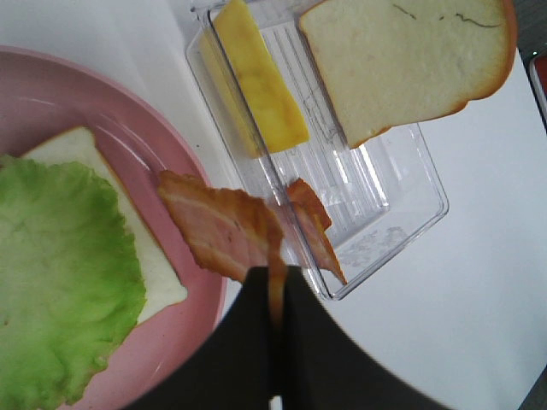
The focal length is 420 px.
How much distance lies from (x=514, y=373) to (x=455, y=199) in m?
0.194

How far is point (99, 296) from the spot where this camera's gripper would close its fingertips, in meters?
0.122

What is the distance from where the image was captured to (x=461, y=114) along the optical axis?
0.431m

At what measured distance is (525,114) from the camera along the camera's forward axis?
497 millimetres

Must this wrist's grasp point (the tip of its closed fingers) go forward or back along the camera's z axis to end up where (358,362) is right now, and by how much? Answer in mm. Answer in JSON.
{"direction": "back", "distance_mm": 48}

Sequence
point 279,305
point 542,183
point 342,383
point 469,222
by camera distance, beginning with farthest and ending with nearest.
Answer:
point 542,183 → point 469,222 → point 279,305 → point 342,383

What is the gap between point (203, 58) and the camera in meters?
0.252

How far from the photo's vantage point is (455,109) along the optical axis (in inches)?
10.41

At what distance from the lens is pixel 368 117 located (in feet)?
1.021

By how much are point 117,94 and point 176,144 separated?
0.039m

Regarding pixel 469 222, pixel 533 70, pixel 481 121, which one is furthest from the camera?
pixel 533 70

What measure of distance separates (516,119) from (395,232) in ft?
0.895

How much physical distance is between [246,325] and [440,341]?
0.353m

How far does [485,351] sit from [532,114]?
28.3 centimetres

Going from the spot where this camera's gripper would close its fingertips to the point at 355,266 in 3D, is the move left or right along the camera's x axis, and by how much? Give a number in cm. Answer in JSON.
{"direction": "right", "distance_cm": 5.6}

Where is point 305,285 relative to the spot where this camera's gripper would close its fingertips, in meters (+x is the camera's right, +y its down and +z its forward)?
(0.008, -0.007, -0.017)

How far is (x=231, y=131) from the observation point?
0.859 feet

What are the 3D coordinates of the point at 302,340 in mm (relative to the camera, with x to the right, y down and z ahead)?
(6, 29, 80)

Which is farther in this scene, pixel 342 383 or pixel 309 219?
pixel 309 219

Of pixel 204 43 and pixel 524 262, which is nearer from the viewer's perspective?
pixel 204 43

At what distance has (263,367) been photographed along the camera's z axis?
0.072 m

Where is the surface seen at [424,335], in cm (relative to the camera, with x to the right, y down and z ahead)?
(13.3, 13.0, 37.1)

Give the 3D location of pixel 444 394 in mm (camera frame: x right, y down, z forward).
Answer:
(153, 184, 378)

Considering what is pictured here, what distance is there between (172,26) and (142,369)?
20.6 centimetres

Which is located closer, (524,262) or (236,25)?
(236,25)

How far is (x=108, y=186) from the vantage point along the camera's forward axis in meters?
0.216

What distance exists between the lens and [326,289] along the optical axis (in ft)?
0.842
